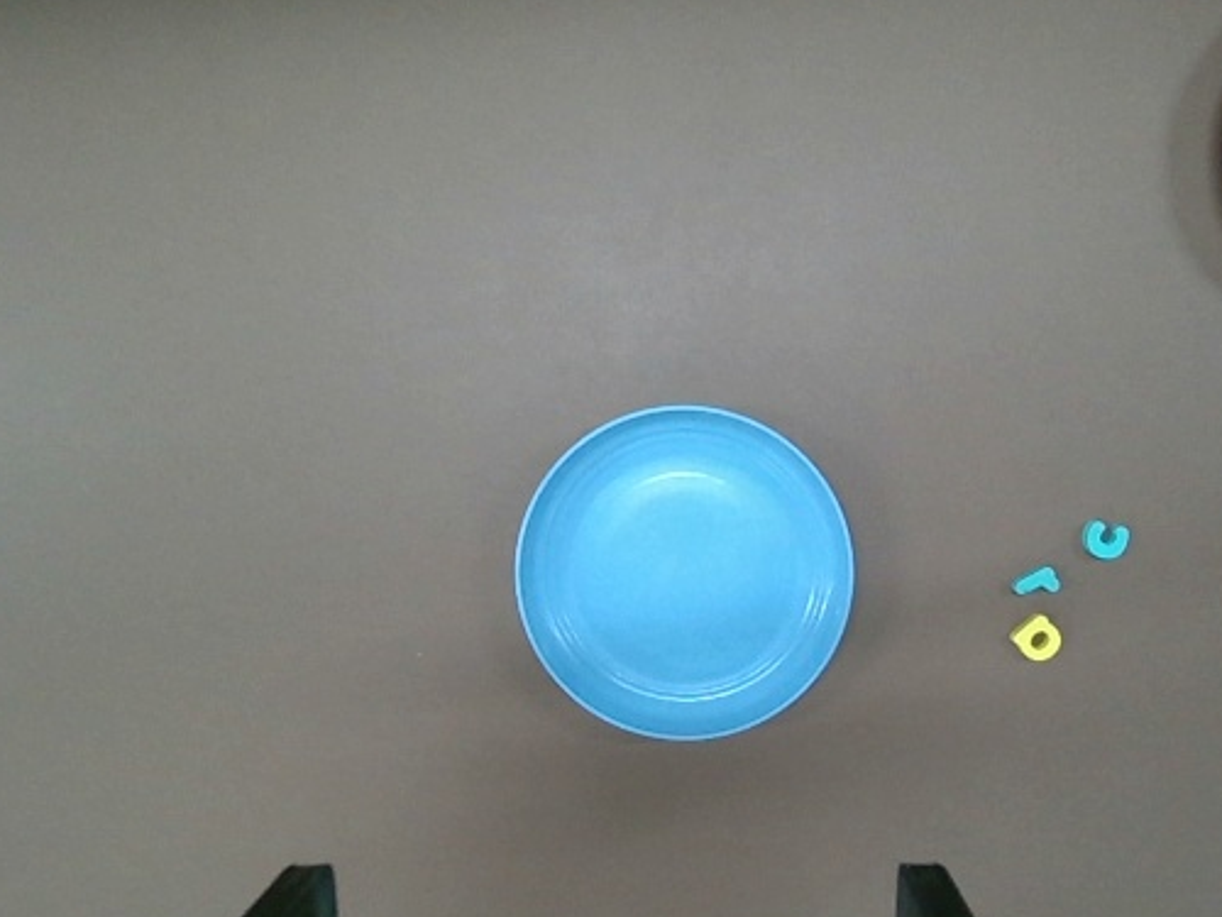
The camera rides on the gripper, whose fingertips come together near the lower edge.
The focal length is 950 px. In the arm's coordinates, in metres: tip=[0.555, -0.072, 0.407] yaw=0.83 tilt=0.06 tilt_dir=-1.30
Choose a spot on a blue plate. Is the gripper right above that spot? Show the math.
Blue plate: at (687, 568)
Going straight down, the gripper lands at: (684, 536)
Offset right in the image ~ 0.002 m
Offset up in the image ~ -0.018 m
Image right, in the arm's axes = (cos(yaw), sin(yaw)) = (cos(0.83), sin(0.83)) = (0.675, 0.738)
Image up, in the arm's axes = (-sin(yaw), cos(yaw)) = (-0.738, 0.675)
Move = offset right * image right + offset up * image up = 0.002 * (0.675, 0.738) + (-0.018) * (-0.738, 0.675) = (0.015, -0.011) m
New position = tip + move = (0.555, -0.072) + (0.015, -0.011) = (0.570, -0.083) m
Length of the move = sqrt(0.015**2 + (-0.011)**2) = 0.019 m
Lined up (within 0.02 m)? 0.019 < 0.02, so yes
